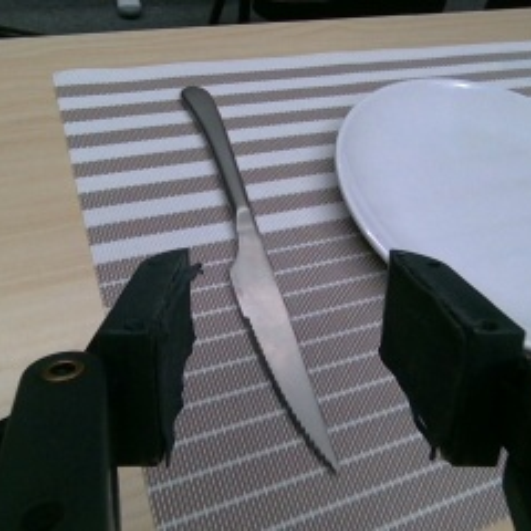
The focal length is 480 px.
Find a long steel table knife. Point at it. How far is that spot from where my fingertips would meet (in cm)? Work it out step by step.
Where the fingertips would meet: at (290, 297), depth ≈ 11.4 cm
Long steel table knife: at (262, 302), depth ≈ 21.8 cm
Ahead = object depth − fingertip depth = 21.8 − 11.4 = 10.4 cm
Right of the fingertips ≈ -0.4 cm
Down from the fingertips ≈ 0.9 cm
Total distance = √(ahead² + right² + down²) = √(10.4² + (-0.4)² + 0.9²) = 10.4 cm
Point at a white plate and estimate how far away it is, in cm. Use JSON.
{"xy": [490, 186], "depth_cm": 28.2}
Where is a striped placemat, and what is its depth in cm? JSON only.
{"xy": [244, 481], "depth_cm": 17.5}
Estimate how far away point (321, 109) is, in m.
0.311
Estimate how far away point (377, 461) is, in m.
0.186
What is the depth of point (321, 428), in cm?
18.8
